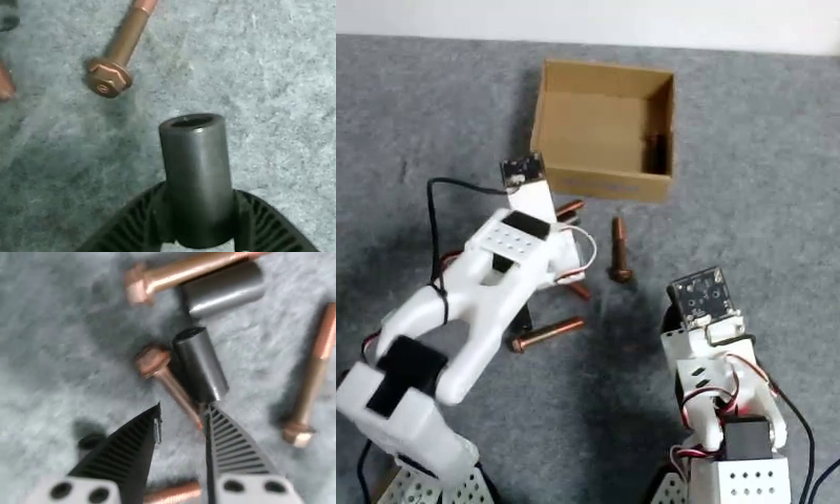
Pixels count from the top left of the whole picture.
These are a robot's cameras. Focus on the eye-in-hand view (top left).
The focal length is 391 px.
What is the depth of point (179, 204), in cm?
11.4
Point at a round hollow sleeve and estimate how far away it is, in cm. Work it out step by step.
Pixel: (195, 166)
Endpoints: (190, 114), (207, 247)
Size in pixels = √((207 − 190)² + (247 − 114)²) = 134 px
Real size ≈ 4.0 cm
Depth = focal length × real size / size in pixels = 391 × 4.0 / 134 = 11.7 cm
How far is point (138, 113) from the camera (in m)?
0.177
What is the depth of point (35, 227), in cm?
14.9
